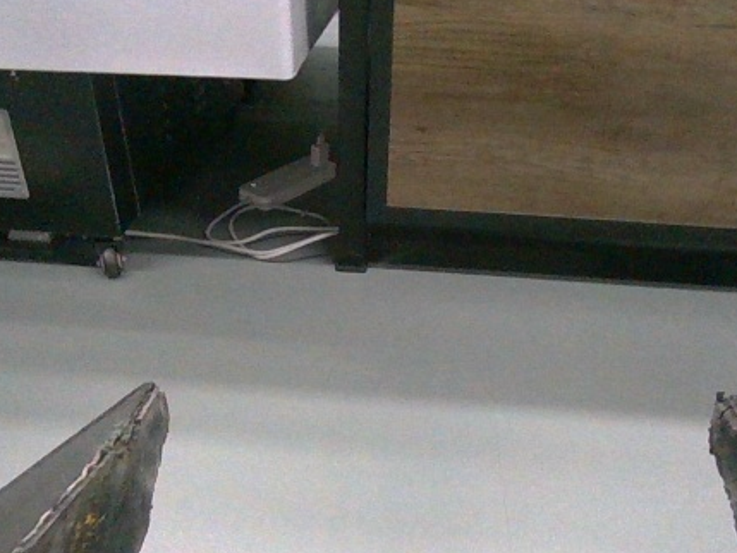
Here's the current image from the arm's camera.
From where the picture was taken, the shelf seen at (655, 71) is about 34.6 inches away.
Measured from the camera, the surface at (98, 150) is 39.5 inches away.
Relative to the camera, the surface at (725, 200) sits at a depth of 38.0 inches.
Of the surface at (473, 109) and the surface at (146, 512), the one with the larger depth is the surface at (473, 109).
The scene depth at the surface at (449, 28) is 34.6 inches.
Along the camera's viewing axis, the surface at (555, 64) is 34.9 inches out.
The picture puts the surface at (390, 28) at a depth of 34.7 inches.
